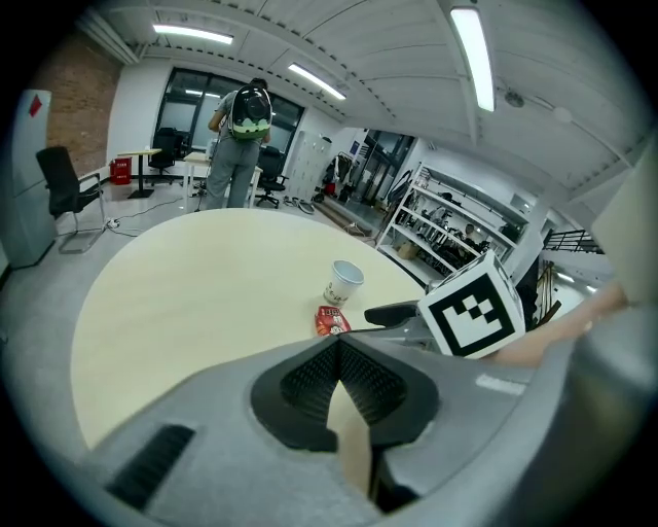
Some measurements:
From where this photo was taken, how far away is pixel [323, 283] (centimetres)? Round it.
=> Maybe 40 cm.
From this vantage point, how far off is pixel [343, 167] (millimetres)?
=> Depth: 4985 mm.
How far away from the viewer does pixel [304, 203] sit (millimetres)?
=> I'd say 3825 mm.
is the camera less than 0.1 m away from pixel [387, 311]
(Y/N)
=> N
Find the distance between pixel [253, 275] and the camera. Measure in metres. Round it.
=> Pixel [253, 275] sits about 0.33 m away.
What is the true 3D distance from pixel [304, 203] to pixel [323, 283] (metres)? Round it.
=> 3.84 m
